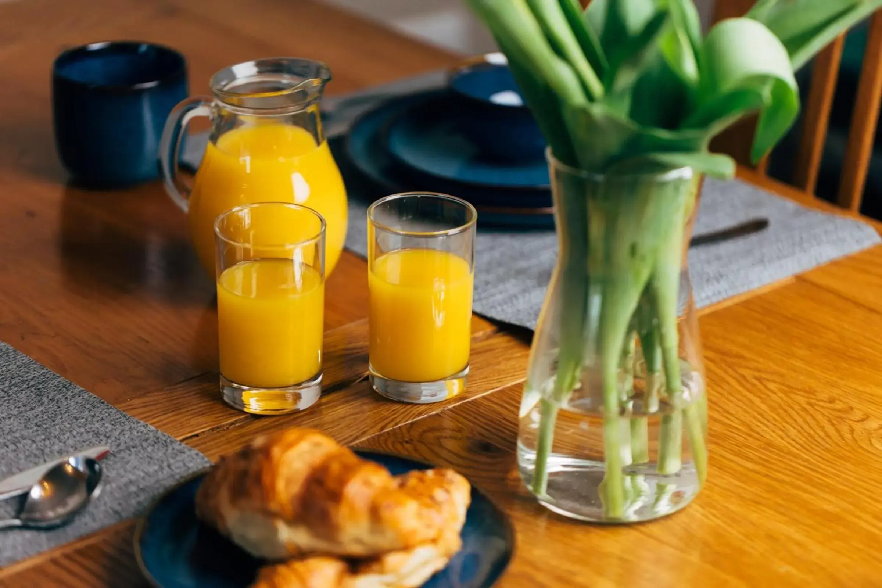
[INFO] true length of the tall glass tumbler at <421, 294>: 0.122 m
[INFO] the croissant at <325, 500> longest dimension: 0.130 m
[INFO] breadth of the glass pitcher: 0.121 m
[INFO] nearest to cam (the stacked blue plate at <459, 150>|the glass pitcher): the glass pitcher
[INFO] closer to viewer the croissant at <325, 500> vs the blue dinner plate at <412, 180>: the croissant
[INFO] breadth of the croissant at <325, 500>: 0.073 m
